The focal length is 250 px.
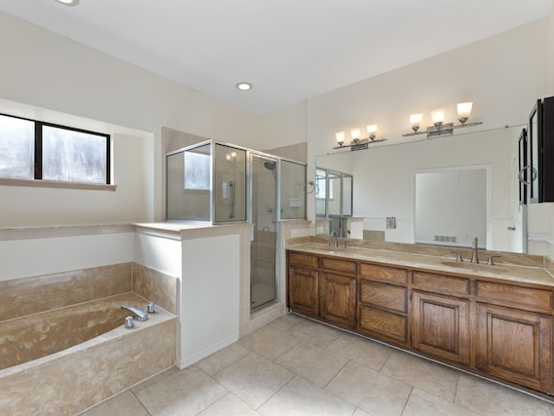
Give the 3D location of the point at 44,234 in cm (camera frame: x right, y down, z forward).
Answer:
(-201, 23, 201)

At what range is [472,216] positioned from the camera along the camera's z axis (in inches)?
93.9

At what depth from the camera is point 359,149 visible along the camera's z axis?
3013 mm

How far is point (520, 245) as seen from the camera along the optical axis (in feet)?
7.11

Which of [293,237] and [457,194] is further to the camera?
[293,237]

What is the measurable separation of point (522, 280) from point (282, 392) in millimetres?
1833

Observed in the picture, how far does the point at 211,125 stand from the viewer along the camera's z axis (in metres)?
3.28

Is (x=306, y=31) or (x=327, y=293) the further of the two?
(x=327, y=293)

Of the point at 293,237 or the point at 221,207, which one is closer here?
the point at 221,207

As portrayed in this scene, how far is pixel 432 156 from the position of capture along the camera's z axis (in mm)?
2587

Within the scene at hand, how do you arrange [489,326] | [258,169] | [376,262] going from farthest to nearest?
[258,169]
[376,262]
[489,326]

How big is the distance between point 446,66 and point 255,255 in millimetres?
2724

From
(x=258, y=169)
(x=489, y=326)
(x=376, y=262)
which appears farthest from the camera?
(x=258, y=169)

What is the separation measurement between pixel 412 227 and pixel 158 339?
8.61 ft

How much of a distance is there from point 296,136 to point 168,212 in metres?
2.02

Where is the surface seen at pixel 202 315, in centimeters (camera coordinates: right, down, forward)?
(-67, 95, 215)

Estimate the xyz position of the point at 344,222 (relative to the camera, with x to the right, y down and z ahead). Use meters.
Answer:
(0.82, 0.18, 3.12)

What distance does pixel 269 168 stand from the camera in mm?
3103

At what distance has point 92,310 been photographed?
2.14 metres

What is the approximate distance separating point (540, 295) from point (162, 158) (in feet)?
11.2

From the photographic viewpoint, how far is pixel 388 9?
75.3 inches

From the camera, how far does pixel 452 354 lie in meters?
2.04

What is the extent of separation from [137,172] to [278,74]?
6.48 feet
